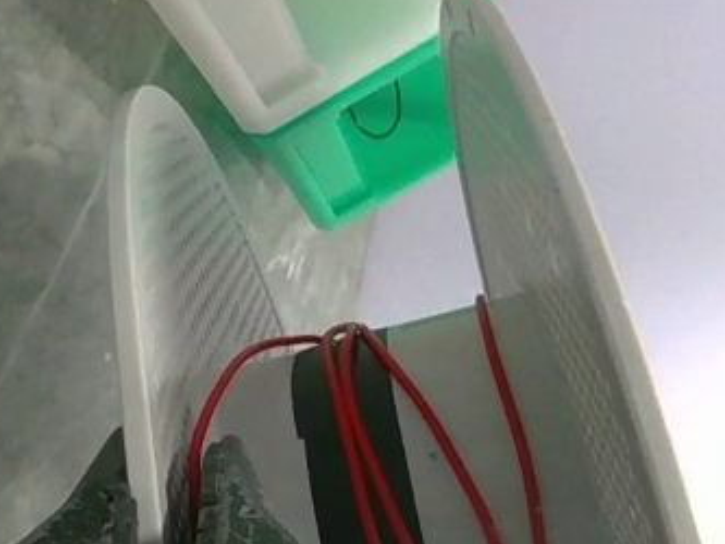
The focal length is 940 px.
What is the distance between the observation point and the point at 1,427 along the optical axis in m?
0.229

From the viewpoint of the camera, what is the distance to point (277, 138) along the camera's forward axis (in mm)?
308

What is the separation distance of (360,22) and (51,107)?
0.106 m

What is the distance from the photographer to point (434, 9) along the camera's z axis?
297 millimetres

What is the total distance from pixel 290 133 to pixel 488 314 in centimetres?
13.5

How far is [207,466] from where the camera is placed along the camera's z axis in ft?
0.401

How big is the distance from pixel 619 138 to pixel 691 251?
0.322 feet

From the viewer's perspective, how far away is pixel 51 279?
9.60 inches

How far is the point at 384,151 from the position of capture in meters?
0.416

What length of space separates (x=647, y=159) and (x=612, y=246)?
6.9cm

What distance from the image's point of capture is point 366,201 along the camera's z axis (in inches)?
16.13

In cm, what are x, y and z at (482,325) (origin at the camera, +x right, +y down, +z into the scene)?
(2.3, 1.1, 19.4)

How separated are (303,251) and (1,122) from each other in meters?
0.303

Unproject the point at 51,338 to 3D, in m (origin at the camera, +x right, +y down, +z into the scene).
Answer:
(-0.086, 0.018, 0.249)

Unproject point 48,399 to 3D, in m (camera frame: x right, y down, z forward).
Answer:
(-0.088, 0.036, 0.254)

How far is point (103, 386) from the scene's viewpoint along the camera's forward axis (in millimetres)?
287

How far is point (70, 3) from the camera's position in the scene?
234 millimetres

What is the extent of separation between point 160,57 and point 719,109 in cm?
54.3
